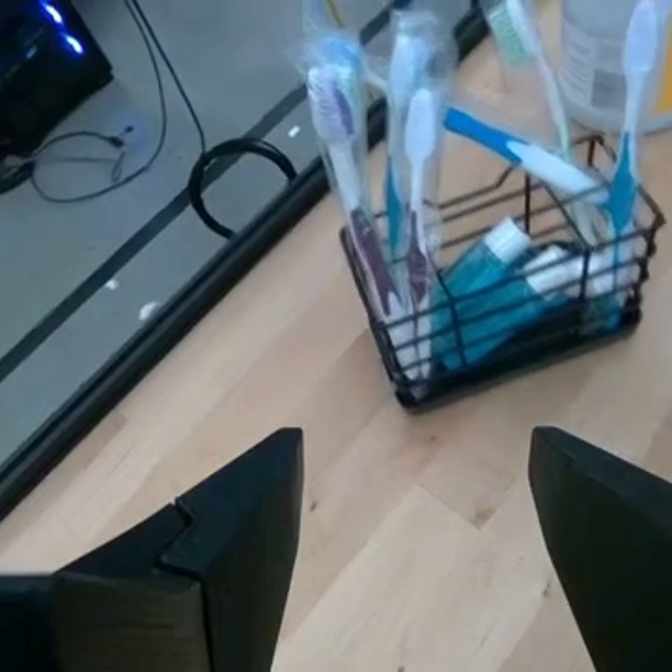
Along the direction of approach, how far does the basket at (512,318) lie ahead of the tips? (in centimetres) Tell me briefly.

22.9 centimetres.

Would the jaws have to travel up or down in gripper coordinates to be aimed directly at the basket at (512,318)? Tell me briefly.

You'd move down.

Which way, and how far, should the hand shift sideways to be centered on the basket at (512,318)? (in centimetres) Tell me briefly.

Around 7.6 centimetres right.

